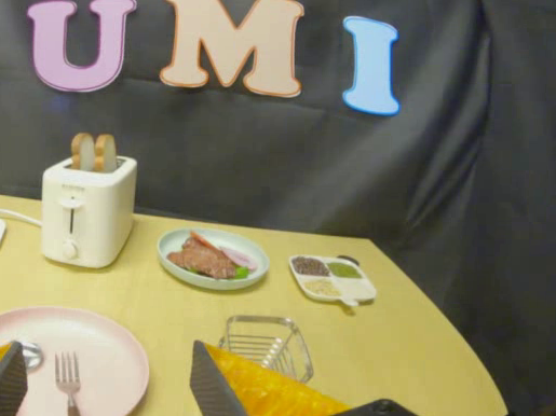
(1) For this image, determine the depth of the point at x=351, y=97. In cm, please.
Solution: 90.5 cm
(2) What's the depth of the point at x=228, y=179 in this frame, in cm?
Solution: 89.2 cm
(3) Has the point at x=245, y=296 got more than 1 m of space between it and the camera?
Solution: No
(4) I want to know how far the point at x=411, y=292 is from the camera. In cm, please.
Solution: 74.2 cm
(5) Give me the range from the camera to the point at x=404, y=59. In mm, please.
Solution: 913 mm
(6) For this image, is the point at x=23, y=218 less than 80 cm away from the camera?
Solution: Yes
